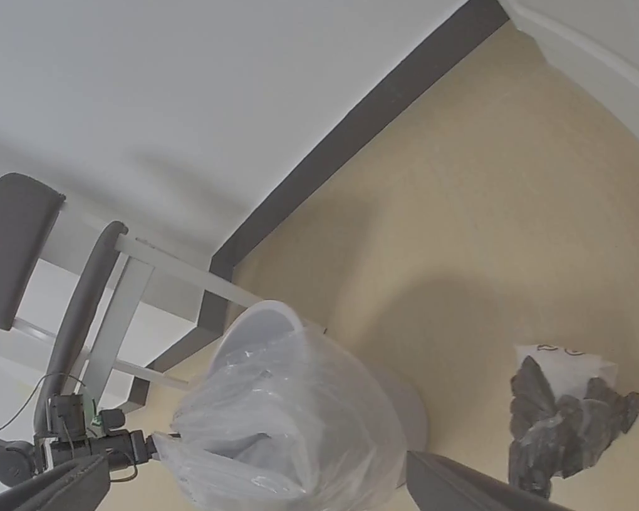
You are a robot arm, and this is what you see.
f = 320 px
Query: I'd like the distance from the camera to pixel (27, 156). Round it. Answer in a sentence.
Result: Pixel (27, 156) has a depth from the camera of 74cm.
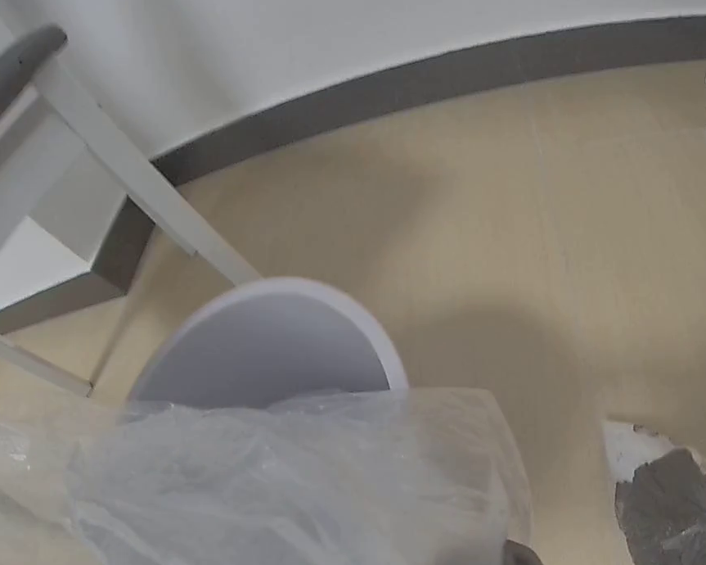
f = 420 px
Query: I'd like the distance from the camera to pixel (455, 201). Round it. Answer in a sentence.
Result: Pixel (455, 201) has a depth from the camera of 60cm.
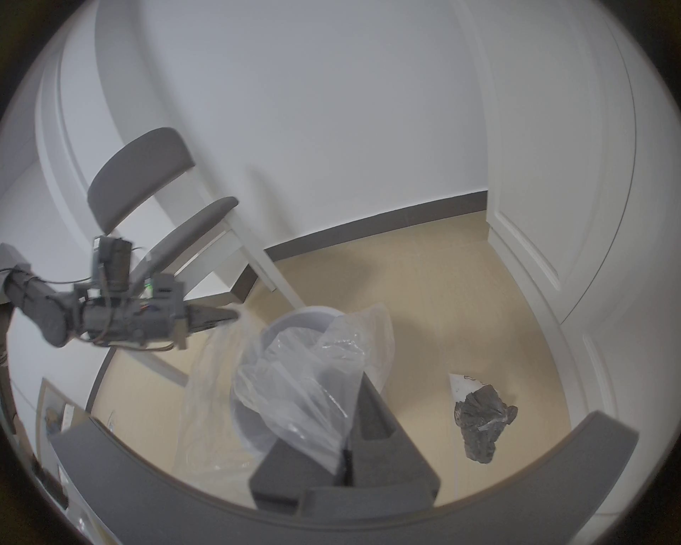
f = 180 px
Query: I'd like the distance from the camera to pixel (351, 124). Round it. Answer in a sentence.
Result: Pixel (351, 124) has a depth from the camera of 52cm.
